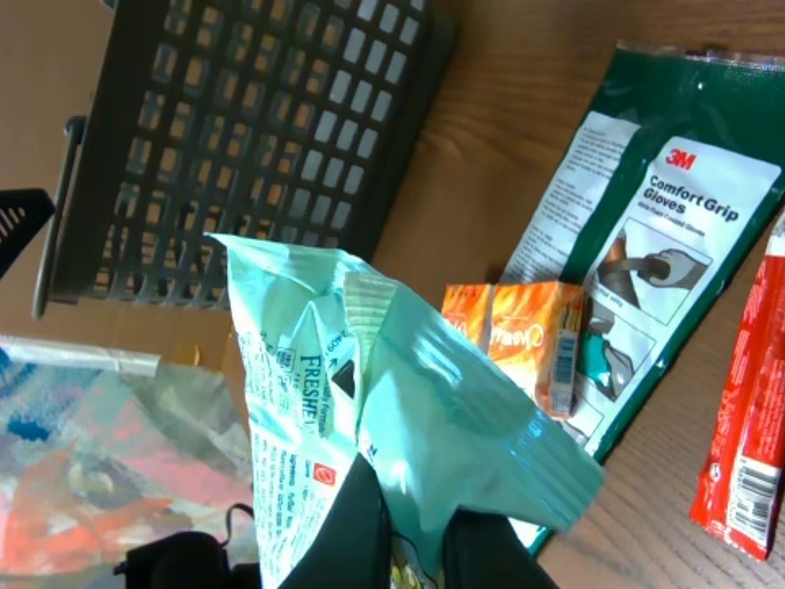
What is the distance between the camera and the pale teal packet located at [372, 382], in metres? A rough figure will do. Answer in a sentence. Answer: From where the picture was taken, the pale teal packet located at [372, 382] is about 0.09 metres away.
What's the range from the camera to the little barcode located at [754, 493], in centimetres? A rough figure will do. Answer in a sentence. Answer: The little barcode located at [754, 493] lies at roughly 21 centimetres from the camera.
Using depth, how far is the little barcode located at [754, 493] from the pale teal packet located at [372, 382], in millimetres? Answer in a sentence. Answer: Measured point to point, the little barcode located at [754, 493] and the pale teal packet located at [372, 382] are 206 millimetres apart.
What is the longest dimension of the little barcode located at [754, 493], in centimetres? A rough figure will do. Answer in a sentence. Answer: End to end, the little barcode located at [754, 493] spans about 3 centimetres.
